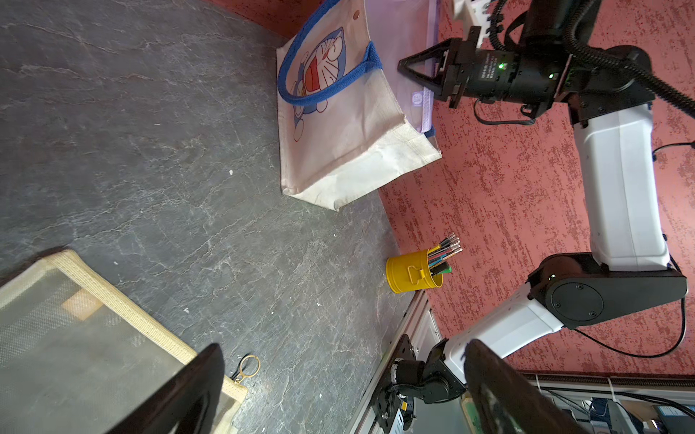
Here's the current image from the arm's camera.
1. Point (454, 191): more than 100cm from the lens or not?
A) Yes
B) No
B) No
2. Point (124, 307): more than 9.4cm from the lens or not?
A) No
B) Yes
B) Yes
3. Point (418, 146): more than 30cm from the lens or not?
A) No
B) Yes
B) Yes
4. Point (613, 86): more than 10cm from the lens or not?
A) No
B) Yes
B) Yes
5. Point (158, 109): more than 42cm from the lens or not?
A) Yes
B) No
B) No
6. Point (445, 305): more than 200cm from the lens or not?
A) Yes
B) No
B) No
